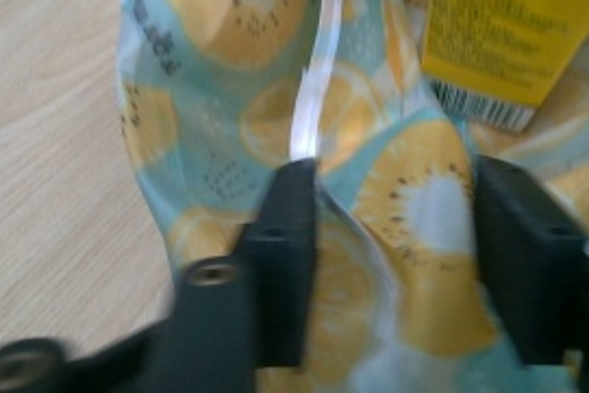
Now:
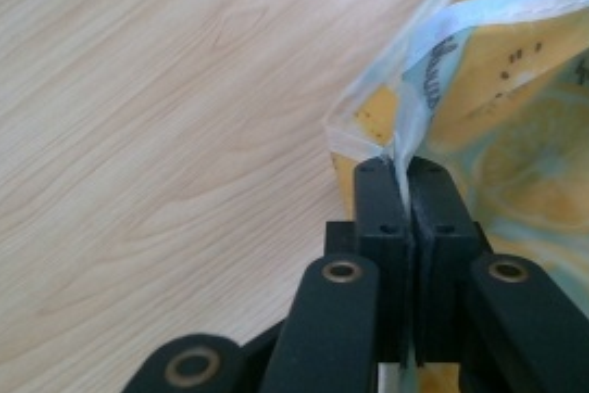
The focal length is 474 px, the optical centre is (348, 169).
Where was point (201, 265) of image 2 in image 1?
[18, 186]
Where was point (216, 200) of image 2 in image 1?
[27, 126]
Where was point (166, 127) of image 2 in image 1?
out of view
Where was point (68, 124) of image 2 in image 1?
out of view
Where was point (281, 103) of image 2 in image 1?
[83, 28]
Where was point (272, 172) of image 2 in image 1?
[80, 93]
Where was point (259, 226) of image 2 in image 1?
[71, 143]
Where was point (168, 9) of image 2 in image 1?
out of view
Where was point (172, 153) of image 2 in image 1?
out of view
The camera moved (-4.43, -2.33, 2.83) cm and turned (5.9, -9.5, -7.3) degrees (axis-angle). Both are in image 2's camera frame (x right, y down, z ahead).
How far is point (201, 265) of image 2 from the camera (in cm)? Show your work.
In image 1: (18, 186)
Lens distortion: small
Corrected for the turn = (18, 186) rotated by (-5.9, 9.5, 7.3) degrees = (120, 198)
Disparity in x = 120 − 201 = -81 px
Pixels from centre = 120 − 348 = -228 px
Depth = (focal length × move right − pixels from centre × move ahead) / disparity = (474 × (-4.43) − (-228) × 2.83) / (-81) = (-2099.82 − (-645.24)) / (-81) = -1454.58 / (-81) = 18.0 cm
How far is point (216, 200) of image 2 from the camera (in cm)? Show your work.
In image 1: (27, 126)
Lens distortion: small
Corrected for the turn = (27, 126) rotated by (-5.9, 9.5, 7.3) degrees = (137, 145)
Disparity in x = 137 − 216 = -79 px
Pixels from centre = 137 − 348 = -211 px
Depth = (focal length × move right − pixels from centre × move ahead) / disparity = (474 × (-4.43) − (-211) × 2.83) / (-79) = (-2099.82 − (-597.13)) / (-79) = -1502.69 / (-79) = 19.0 cm
